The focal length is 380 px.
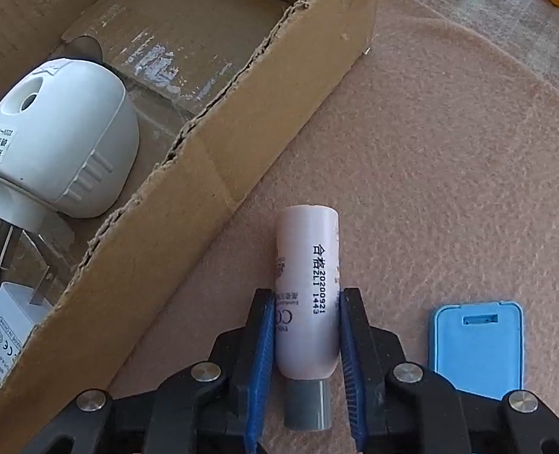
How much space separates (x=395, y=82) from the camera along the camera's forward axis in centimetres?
15.1

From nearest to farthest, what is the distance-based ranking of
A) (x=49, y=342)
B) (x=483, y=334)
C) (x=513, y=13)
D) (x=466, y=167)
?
(x=49, y=342), (x=483, y=334), (x=466, y=167), (x=513, y=13)

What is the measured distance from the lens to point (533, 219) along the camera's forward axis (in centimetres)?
12.8

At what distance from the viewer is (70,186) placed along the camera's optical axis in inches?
4.37

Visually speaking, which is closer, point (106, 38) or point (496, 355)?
point (496, 355)

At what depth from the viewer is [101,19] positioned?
17.4cm

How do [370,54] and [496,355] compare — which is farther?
[370,54]

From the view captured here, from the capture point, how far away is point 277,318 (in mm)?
115

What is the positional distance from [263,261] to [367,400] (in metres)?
0.07

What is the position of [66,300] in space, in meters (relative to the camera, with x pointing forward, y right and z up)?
(0.070, -0.045, -0.016)

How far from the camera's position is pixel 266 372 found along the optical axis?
9.4 centimetres

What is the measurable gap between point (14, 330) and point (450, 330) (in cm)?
14.8

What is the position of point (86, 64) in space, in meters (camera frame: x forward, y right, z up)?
(0.117, -0.072, 0.058)

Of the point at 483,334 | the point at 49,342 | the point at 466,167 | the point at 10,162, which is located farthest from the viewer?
the point at 466,167

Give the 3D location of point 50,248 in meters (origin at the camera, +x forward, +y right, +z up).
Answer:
(0.138, -0.095, -0.010)

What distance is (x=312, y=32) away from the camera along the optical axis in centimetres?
9.5

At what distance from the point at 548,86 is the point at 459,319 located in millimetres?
124

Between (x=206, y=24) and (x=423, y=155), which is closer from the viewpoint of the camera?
(x=423, y=155)

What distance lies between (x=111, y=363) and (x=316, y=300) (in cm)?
7.2

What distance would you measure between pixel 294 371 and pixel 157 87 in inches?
5.09

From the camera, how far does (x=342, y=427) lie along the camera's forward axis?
0.12 metres

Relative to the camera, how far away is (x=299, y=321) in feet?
0.36

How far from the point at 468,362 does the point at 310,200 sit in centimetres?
8.2
